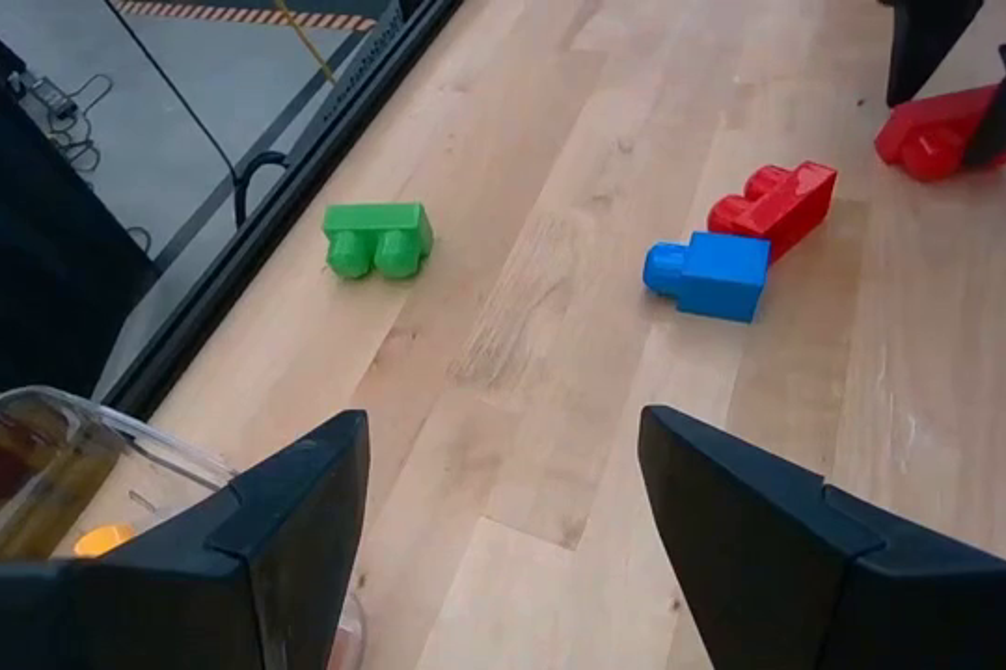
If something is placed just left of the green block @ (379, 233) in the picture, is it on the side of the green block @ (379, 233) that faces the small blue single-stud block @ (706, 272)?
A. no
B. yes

A

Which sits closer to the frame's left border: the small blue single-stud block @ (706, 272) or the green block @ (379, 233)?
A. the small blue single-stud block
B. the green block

B

